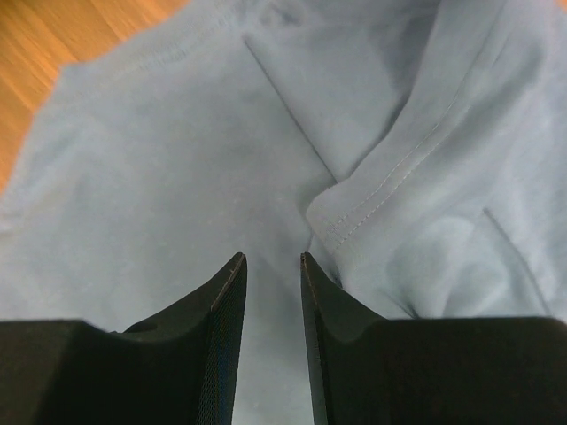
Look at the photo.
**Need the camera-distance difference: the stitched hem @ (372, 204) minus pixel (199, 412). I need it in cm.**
9.9

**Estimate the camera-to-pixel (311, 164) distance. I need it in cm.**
18.0

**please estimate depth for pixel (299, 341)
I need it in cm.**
17.8

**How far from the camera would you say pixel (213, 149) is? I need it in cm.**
18.7

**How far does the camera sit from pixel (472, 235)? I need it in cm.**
16.8

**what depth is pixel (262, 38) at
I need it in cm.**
18.5

